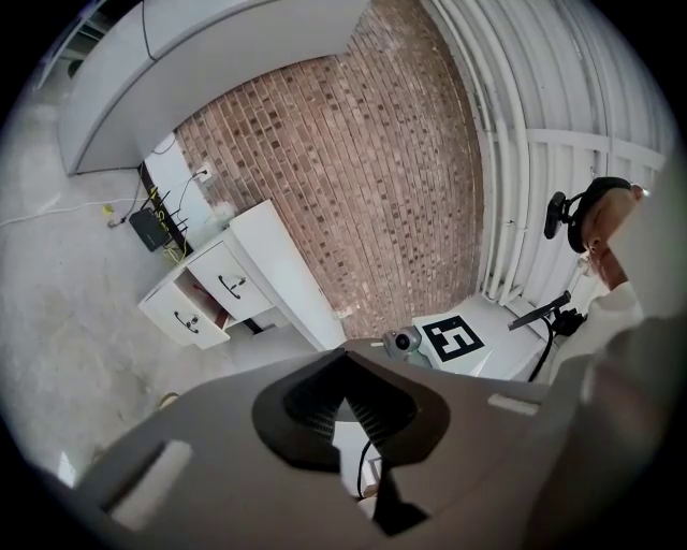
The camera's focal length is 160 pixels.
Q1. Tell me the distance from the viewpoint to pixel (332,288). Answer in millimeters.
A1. 1358 millimeters

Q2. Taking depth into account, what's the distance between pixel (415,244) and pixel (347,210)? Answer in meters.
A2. 0.692 meters

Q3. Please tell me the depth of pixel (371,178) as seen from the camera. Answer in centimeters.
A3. 101.7 centimeters

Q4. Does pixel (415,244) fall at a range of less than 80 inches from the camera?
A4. yes

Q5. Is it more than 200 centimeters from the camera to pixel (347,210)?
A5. no

